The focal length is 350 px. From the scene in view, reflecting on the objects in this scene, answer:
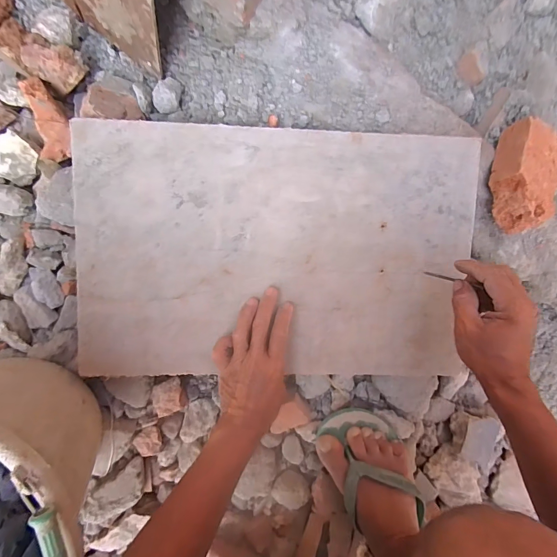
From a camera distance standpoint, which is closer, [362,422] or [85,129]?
[85,129]

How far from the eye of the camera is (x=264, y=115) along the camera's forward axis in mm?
417

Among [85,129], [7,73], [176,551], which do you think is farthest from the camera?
[7,73]

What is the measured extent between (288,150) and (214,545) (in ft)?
1.765

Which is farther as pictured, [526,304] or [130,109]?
[130,109]

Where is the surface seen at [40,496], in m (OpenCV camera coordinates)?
(-0.183, 0.168, 0.276)

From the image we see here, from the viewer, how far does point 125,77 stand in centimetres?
42.7

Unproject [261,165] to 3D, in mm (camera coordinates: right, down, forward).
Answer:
(-19, -133, 405)

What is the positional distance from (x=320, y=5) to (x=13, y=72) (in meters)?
0.384

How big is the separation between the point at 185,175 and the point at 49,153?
0.566 ft

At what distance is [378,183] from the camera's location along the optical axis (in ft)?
1.357

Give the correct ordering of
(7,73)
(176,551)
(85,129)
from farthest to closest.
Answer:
(7,73) > (85,129) > (176,551)

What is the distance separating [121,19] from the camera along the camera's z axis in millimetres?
364

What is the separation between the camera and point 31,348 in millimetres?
455

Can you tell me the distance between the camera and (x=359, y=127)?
0.416 meters

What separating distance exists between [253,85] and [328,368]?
35.8 centimetres

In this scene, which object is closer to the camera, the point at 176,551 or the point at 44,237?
the point at 176,551

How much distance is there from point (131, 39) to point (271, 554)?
0.692 metres

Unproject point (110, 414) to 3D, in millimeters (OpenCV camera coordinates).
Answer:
(-230, 187, 487)

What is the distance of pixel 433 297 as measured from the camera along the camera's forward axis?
442mm

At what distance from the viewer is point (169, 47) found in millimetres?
413

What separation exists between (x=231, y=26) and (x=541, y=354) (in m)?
0.590

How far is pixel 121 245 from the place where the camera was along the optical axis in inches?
16.40
